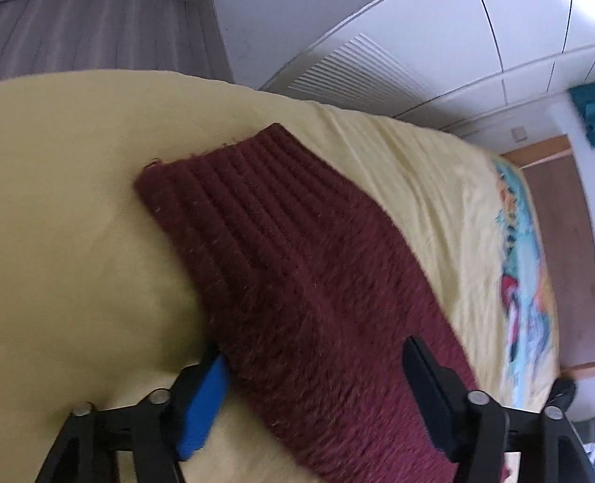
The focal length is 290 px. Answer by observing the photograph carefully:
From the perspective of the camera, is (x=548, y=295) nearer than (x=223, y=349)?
No

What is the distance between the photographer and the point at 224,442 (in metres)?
0.085

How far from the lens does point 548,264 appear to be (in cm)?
116.1

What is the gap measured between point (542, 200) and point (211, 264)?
1.731 meters

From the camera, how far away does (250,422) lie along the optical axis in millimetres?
94

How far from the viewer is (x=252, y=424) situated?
95 mm

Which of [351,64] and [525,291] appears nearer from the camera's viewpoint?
[351,64]

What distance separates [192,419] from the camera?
63 mm

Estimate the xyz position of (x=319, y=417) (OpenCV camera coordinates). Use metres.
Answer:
(0.008, 0.069, 0.098)

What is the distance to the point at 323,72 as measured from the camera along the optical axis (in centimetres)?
61.1

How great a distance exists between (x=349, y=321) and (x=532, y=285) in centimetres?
123.6

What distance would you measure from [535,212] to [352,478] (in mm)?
1693

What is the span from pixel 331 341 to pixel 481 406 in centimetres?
6.4

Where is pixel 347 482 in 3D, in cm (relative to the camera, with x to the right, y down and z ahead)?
(2.1, 11.2, 9.8)

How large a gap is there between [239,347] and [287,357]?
0.018 metres

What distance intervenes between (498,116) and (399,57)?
1.090 m

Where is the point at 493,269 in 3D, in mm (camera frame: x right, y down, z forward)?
(324, 41, 396)

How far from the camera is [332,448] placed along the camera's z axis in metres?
0.097

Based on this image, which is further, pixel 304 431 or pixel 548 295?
pixel 548 295

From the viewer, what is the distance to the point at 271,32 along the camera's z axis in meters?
0.595

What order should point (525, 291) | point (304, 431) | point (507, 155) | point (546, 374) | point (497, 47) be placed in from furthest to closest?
point (507, 155) → point (546, 374) → point (525, 291) → point (497, 47) → point (304, 431)

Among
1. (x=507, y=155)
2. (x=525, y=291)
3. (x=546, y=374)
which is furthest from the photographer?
(x=507, y=155)

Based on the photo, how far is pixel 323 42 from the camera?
51.0 centimetres
